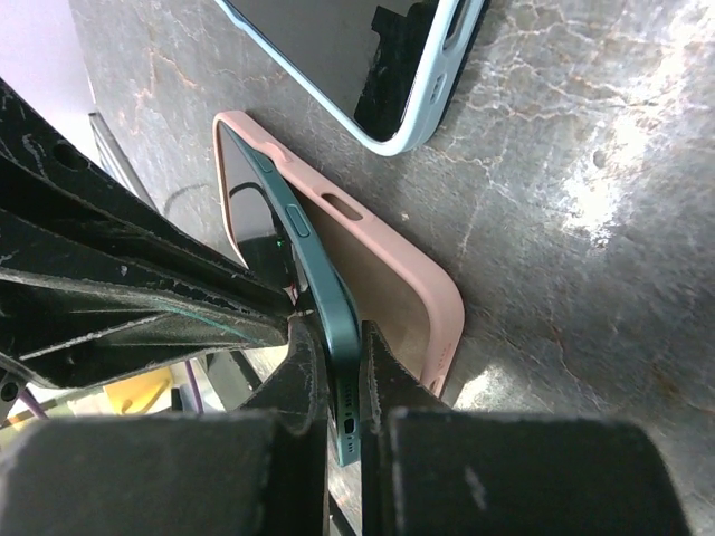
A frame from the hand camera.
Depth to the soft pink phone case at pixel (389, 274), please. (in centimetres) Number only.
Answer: 12.7
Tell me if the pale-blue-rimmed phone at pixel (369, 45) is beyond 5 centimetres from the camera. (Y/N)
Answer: Y.
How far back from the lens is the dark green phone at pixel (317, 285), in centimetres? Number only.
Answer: 11.5
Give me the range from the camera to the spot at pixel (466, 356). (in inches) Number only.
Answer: 5.1
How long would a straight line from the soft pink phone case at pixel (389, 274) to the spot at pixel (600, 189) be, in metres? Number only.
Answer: 0.060
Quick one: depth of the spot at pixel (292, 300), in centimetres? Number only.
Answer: 15.1
